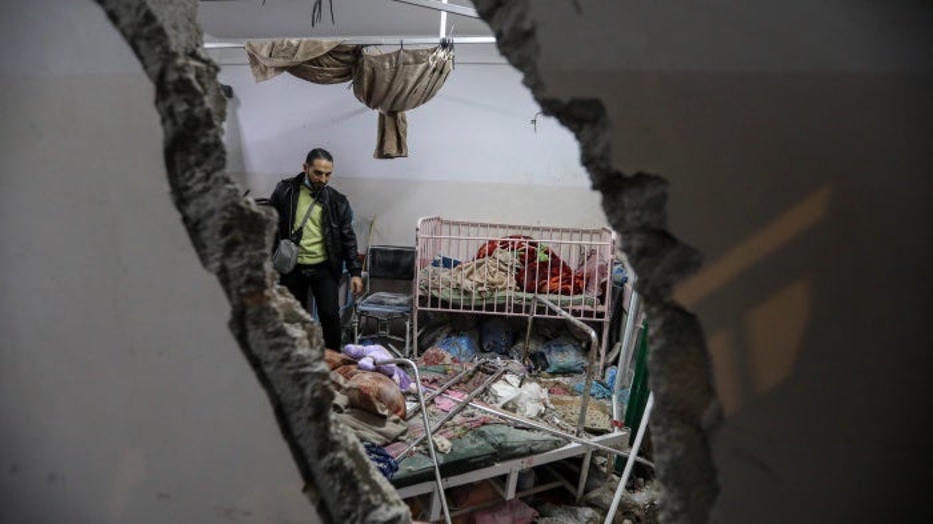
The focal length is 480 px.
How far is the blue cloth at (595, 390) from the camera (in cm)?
410.9
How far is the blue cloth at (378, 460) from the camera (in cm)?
235.5
